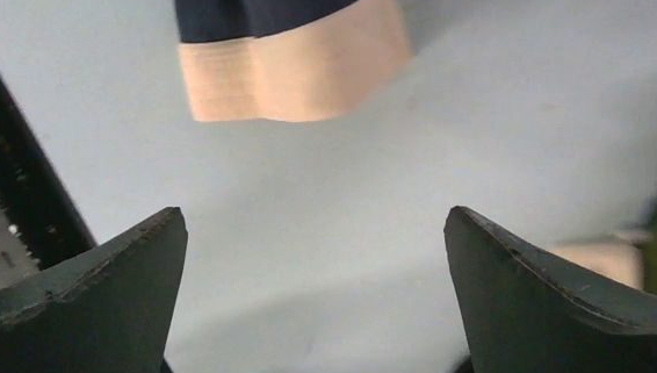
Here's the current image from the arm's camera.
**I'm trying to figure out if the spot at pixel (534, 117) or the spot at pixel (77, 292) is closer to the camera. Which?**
the spot at pixel (77, 292)

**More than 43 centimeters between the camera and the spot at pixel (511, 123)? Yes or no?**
no

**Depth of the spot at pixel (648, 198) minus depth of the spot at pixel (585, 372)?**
about 16.4 centimeters

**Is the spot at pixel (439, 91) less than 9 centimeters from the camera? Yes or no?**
no

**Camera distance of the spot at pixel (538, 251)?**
about 10.8 centimeters

